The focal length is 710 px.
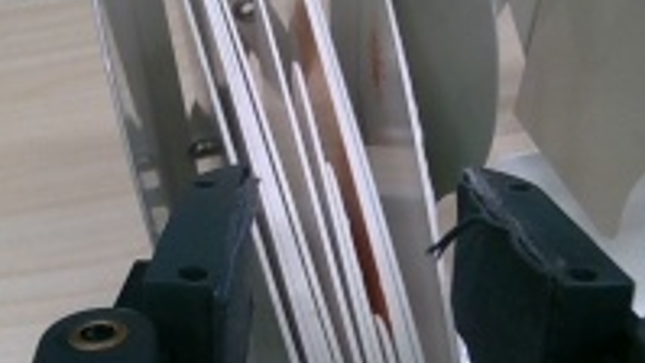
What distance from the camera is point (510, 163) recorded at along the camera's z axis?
1.037ft

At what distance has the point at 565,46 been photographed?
26.3 centimetres

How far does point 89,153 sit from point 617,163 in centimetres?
22.4

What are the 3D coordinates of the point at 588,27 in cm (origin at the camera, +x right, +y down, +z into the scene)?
(9.1, -5.3, 24.5)

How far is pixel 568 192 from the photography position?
0.989ft

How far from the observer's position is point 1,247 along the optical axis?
28.4cm

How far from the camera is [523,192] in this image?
105mm

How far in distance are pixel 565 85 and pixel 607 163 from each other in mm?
36

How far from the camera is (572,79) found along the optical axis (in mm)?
263

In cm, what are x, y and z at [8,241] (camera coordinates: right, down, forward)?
(-13.0, 2.5, 28.6)

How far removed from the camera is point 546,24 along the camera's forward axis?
0.273 m

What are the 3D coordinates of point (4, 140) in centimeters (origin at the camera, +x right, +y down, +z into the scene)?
(-15.2, -1.9, 33.0)

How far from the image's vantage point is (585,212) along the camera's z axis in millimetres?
294

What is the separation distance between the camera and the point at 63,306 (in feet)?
0.864
